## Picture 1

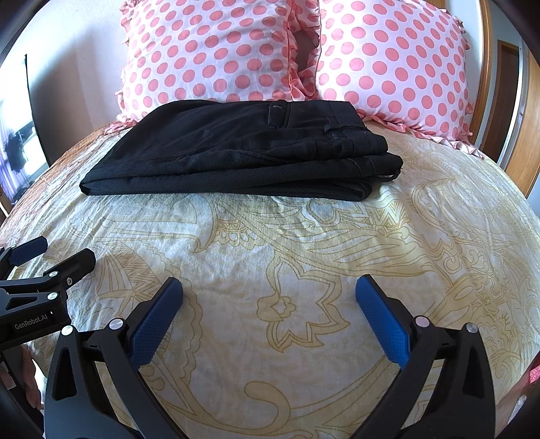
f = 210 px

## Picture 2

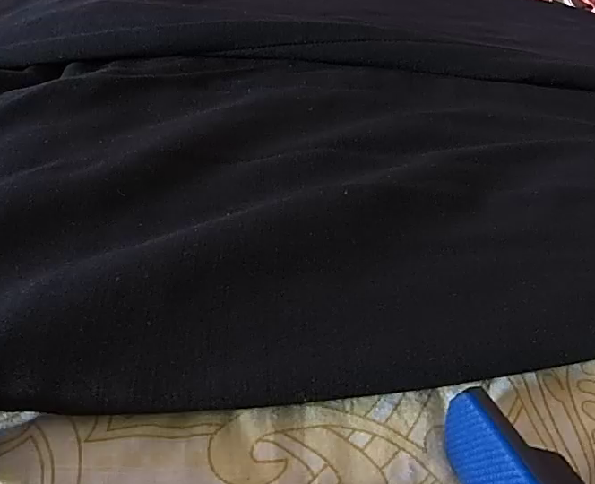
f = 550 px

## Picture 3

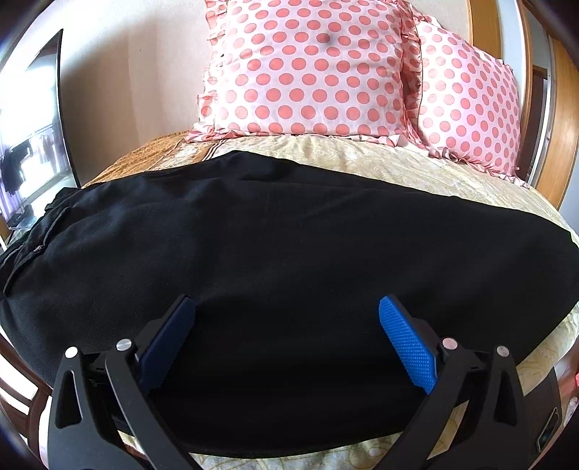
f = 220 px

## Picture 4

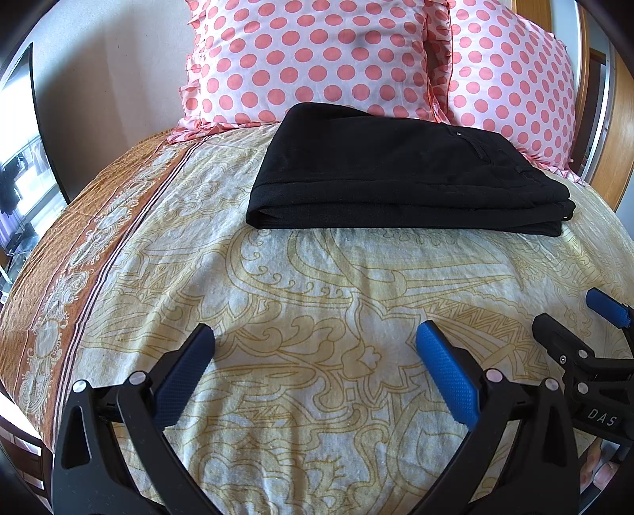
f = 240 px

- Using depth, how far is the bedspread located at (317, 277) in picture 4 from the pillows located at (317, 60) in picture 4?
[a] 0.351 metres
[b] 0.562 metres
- [a] 0.351 metres
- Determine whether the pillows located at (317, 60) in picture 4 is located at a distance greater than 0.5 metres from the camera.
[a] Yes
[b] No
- [b] No
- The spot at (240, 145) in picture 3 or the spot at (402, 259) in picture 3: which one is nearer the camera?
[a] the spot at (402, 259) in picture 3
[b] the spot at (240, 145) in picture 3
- [a] the spot at (402, 259) in picture 3
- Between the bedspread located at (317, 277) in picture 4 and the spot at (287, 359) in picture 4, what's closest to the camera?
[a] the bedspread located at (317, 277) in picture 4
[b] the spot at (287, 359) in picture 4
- [b] the spot at (287, 359) in picture 4
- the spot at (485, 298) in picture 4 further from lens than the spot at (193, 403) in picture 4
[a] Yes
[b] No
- [a] Yes
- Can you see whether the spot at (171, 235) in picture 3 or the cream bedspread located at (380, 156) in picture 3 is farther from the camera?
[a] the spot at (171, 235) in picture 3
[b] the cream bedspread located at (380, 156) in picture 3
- [b] the cream bedspread located at (380, 156) in picture 3
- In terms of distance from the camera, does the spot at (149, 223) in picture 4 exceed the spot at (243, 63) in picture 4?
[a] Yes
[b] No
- [b] No
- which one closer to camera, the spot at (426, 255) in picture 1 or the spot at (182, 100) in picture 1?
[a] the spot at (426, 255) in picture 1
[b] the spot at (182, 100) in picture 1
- [a] the spot at (426, 255) in picture 1
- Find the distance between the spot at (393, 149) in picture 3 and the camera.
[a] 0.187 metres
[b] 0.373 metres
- [b] 0.373 metres
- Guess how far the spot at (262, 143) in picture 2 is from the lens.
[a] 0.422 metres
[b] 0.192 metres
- [b] 0.192 metres
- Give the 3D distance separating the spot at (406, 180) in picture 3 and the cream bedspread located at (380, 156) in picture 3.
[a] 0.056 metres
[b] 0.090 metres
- [b] 0.090 metres
